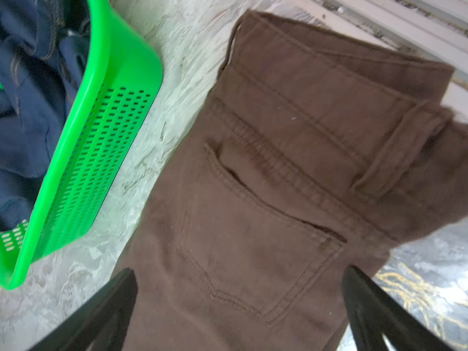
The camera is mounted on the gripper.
Question: Panning which way, right or left, would carry the green basket near (124, 72) out of view before it ever reaches the centre?
Answer: right

Question: If the gripper is at the image centre, which way, left or right, must it move in the image to reach the smooth cloth near (18, 15)?
Answer: left

